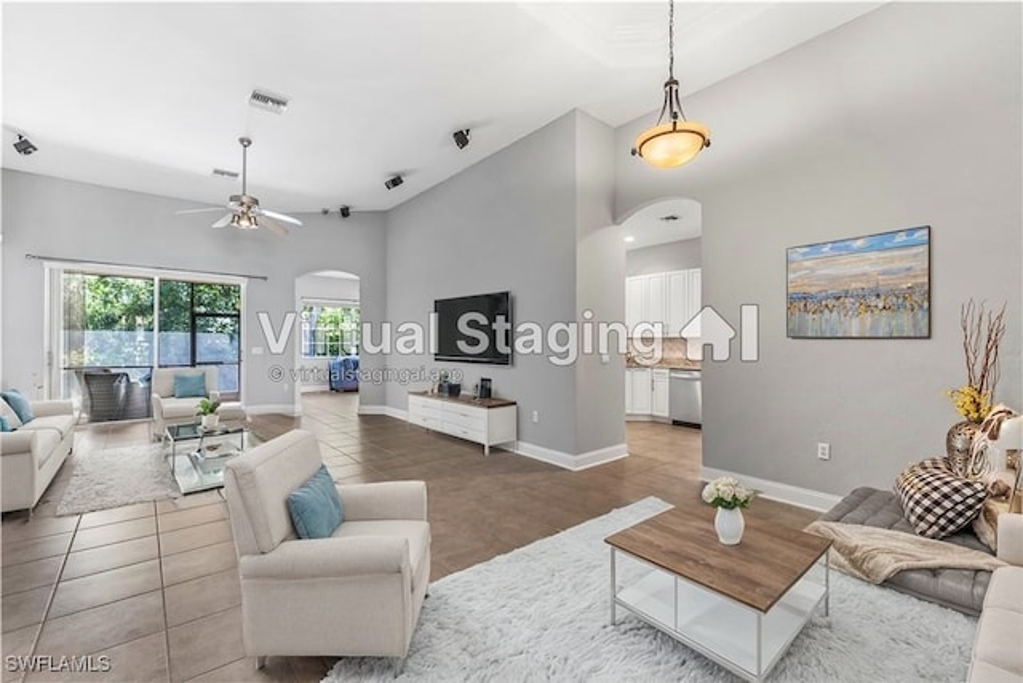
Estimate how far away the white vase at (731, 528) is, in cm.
189.8
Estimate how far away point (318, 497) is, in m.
1.836
